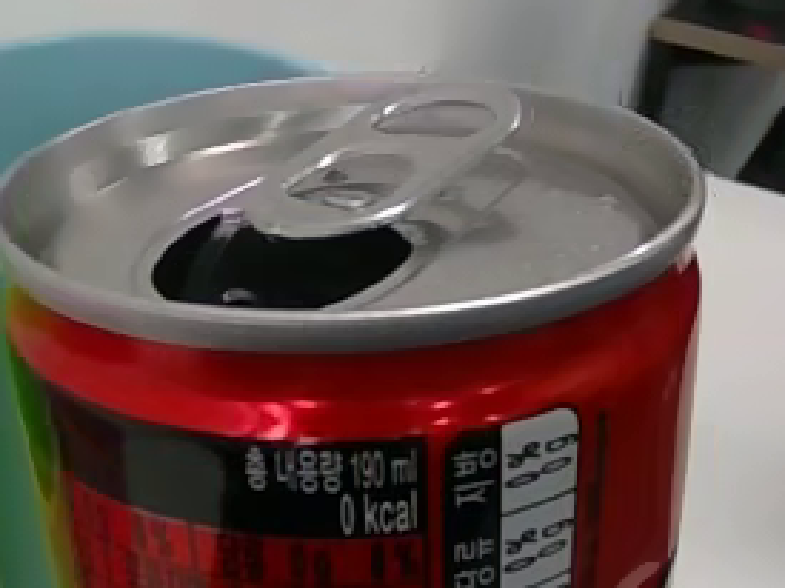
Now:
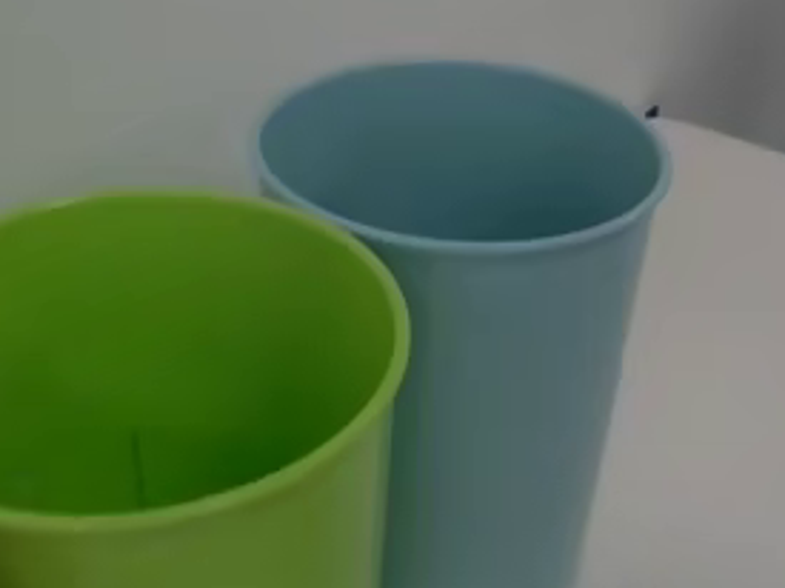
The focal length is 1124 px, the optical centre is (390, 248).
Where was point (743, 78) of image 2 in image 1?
[536, 57]
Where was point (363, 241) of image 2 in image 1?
out of view
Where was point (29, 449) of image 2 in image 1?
out of view
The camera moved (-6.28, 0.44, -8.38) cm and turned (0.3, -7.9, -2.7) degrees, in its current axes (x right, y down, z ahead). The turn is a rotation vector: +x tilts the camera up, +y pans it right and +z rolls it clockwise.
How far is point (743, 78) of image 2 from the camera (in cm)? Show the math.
Match in image 1: (536, 57)
Lens distortion: small
Without the rotation = (536, 57) rotated by (-0.3, 7.9, 2.7) degrees = (706, 69)
Disparity in x = 706 - 743 = -37 px
Pixels from centre = 706 - 390 = 316 px
Depth = (focal length * move right - pixels from centre * move ahead) / disparity = (1124 * (-6.28) - 316 * (-8.38)) / (-37) = (-7058.72 - (-2648.08)) / (-37) = -4410.64 / (-37) = 119.2 cm
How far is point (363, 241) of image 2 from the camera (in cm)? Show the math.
Match in image 1: out of view, so can't triangulate
Depth by eye: about 38.3 cm
